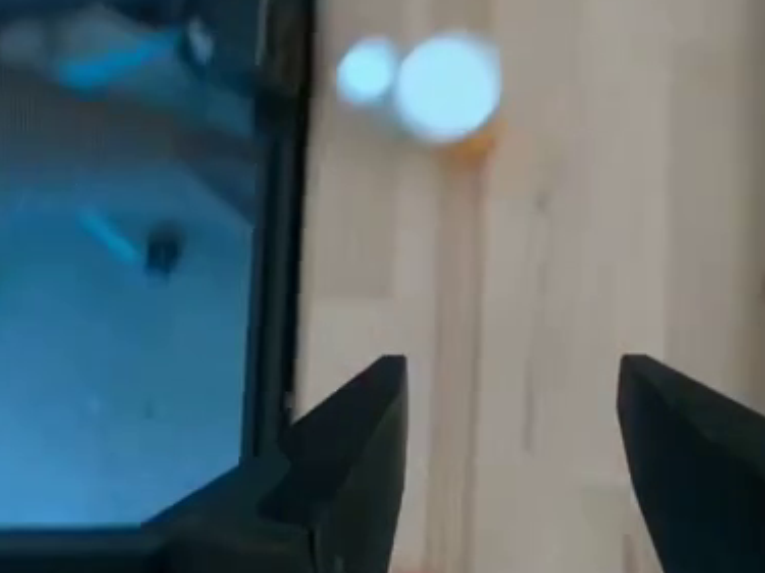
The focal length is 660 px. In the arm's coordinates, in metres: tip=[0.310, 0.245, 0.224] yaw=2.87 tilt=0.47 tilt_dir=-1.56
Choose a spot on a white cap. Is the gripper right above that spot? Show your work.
White cap: at (447, 84)
Going straight down, the gripper lands at: (548, 344)
Error right in the image ≈ -0.041 m
Error up in the image ≈ 0.113 m
Image right, in the arm's axes = (cos(yaw), sin(yaw)) = (cos(2.87), sin(2.87)) = (-0.963, 0.268)
Image up, in the arm's axes = (-sin(yaw), cos(yaw)) = (-0.268, -0.963)
Move = error right × image right + error up × image up = -0.041 × (-0.963, 0.268) + 0.113 × (-0.268, -0.963) = (0.009, -0.120) m
Goal = tip + move = (0.310, 0.245) + (0.009, -0.120) = (0.319, 0.125) m
Length of the move = √(0.009² + (-0.120)²) = 0.120 m
Lined up (within 0.02 m)? 0.120 ≥ 0.02, so no
